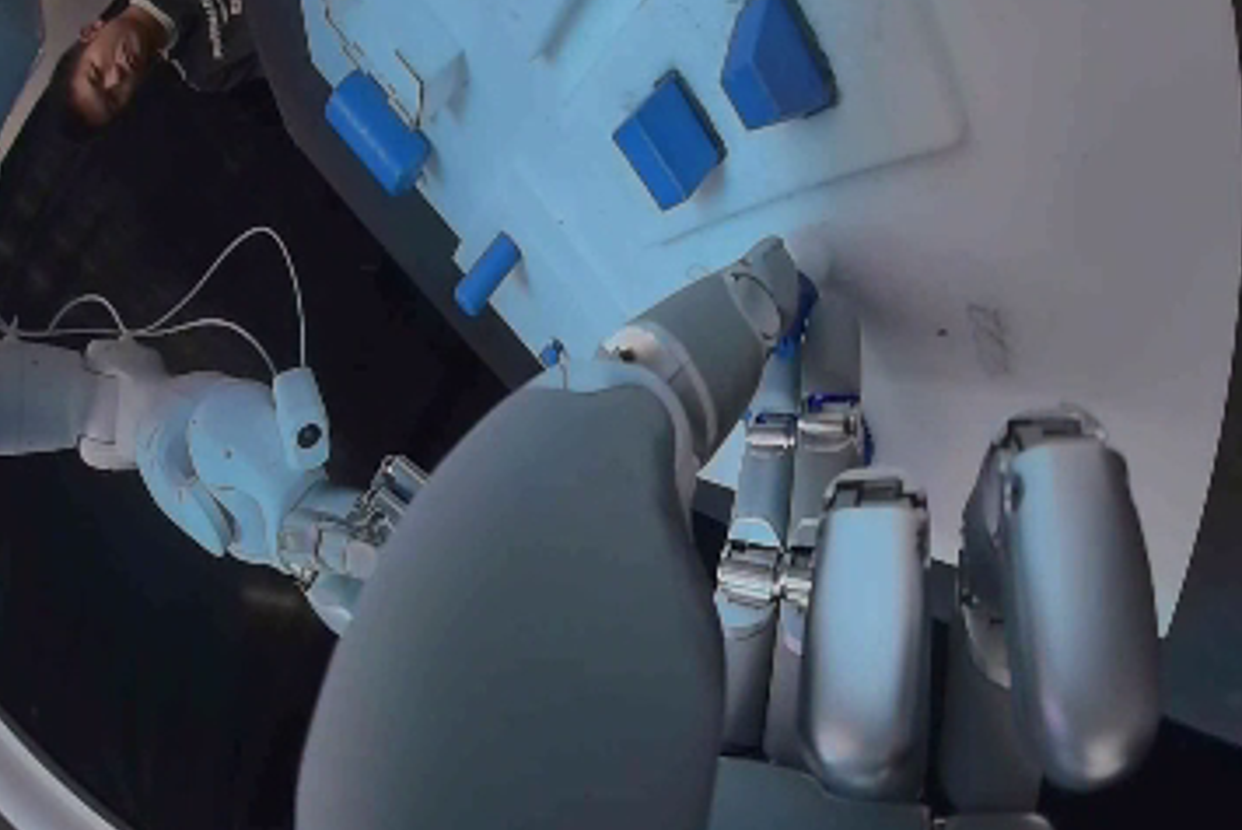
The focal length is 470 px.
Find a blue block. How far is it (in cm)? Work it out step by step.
Position in the image: (666, 141)
Edge pixels: (644, 103), (698, 185)
Size in pixels = √((698 - 644)² + (185 - 103)²) = 98 px
Real size ≈ 2.1 cm
Depth = focal length · real size / size in pixels = 470 · 2.1 / 98 = 10.1 cm
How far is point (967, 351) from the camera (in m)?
0.11
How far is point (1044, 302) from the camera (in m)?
0.09
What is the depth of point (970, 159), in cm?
7.8
